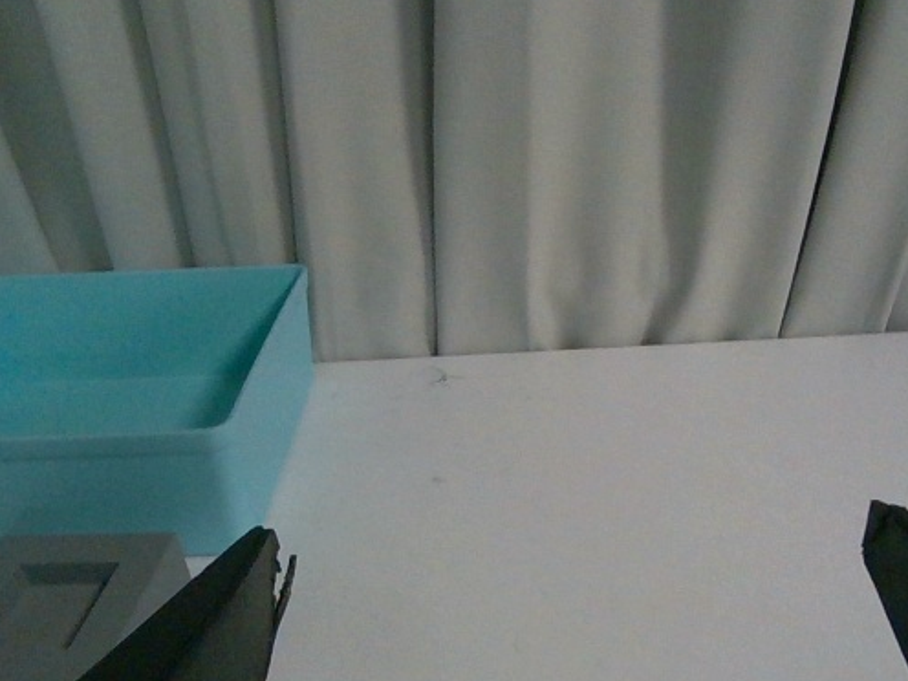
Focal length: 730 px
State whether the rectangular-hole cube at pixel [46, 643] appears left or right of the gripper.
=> left
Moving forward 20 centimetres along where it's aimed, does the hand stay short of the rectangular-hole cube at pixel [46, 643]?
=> no
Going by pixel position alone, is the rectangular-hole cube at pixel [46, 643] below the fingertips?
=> yes
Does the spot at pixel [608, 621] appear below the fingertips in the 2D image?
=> yes
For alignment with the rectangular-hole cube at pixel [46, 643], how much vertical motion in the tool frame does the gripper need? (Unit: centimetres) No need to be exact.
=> down: 20 centimetres
